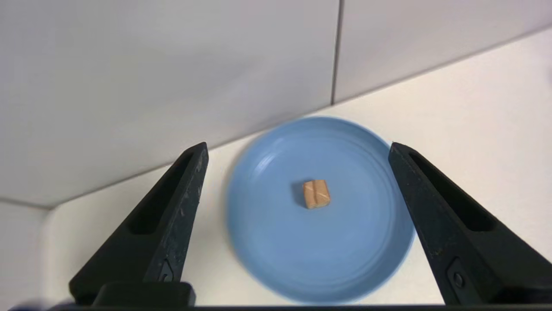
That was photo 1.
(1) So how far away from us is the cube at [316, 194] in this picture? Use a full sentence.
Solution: As far as I can tell, the cube at [316, 194] is 12.3 inches from the camera.
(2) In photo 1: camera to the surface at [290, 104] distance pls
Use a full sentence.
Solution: The camera sees the surface at [290, 104] at a depth of 13.4 inches.
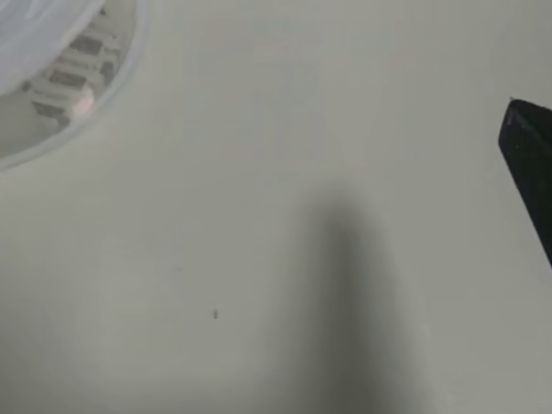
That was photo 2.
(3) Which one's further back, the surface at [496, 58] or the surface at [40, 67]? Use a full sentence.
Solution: From the camera's viewpoint, the farther of the surface at [496, 58] and the surface at [40, 67] is the surface at [496, 58].
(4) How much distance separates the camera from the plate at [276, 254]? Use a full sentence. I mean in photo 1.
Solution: The plate at [276, 254] is at a depth of 12.1 inches.
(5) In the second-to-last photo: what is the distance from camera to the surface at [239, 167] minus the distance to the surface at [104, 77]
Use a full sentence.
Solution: Subtracting the depth of the surface at [104, 77] from that of the surface at [239, 167] gives 4.6 inches.
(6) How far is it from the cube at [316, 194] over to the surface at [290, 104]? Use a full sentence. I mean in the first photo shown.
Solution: The distance from the cube at [316, 194] to the surface at [290, 104] is 4.4 inches.
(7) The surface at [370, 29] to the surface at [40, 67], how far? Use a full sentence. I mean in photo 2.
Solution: Measured point to point, the surface at [370, 29] and the surface at [40, 67] are 3.6 inches apart.
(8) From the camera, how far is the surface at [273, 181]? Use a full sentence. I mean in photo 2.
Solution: Measured from the camera, the surface at [273, 181] is 7.3 inches away.
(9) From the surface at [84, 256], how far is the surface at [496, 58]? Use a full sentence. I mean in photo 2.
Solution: In the real scene, the surface at [84, 256] and the surface at [496, 58] are separated by 4.7 inches, point to point.
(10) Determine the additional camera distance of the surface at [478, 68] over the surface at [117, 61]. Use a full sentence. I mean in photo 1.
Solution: Behind the surface at [117, 61], at a greater camera distance, sits the surface at [478, 68], by 5.8 inches.
